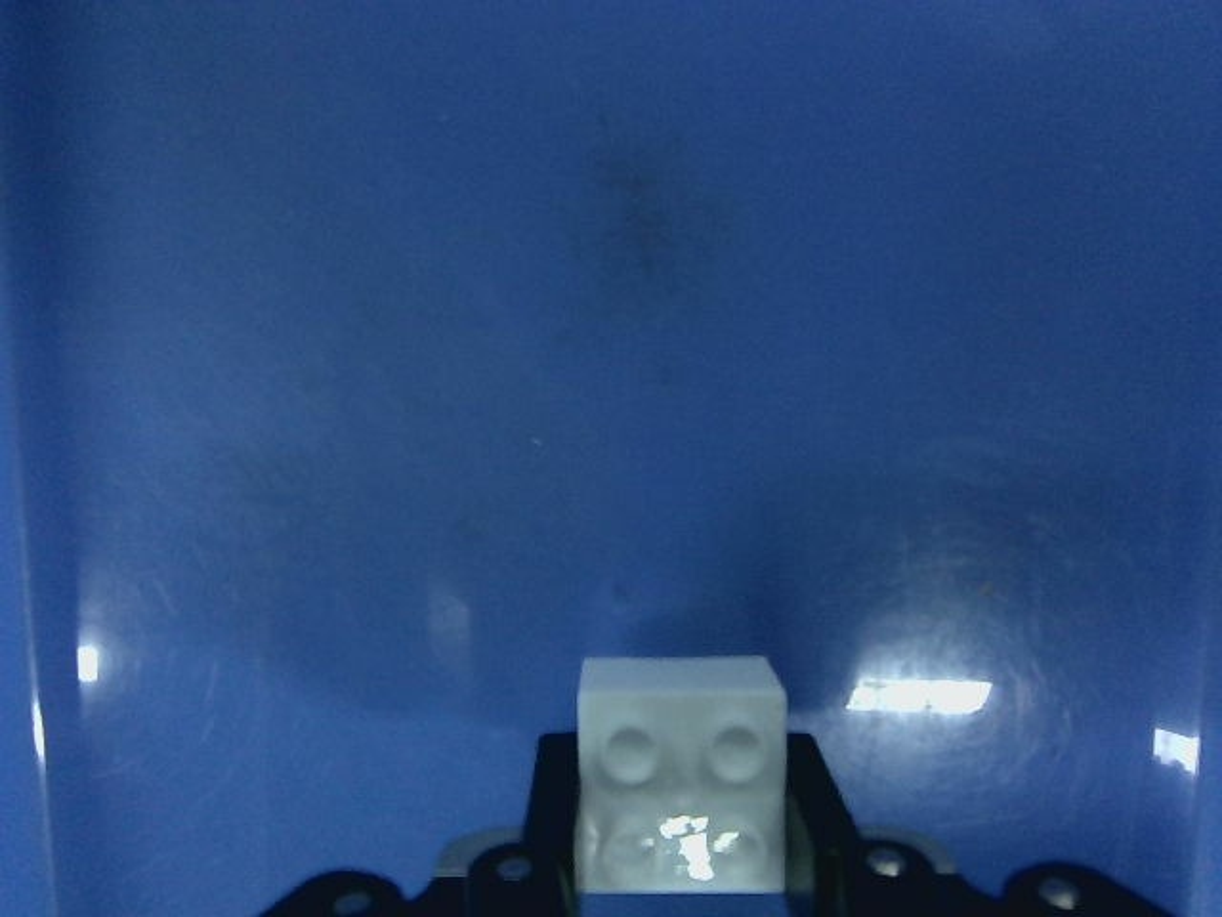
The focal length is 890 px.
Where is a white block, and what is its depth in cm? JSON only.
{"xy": [680, 736], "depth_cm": 14.0}
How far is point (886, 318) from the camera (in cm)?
16.3
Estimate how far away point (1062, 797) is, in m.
0.174
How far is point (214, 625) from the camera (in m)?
0.174
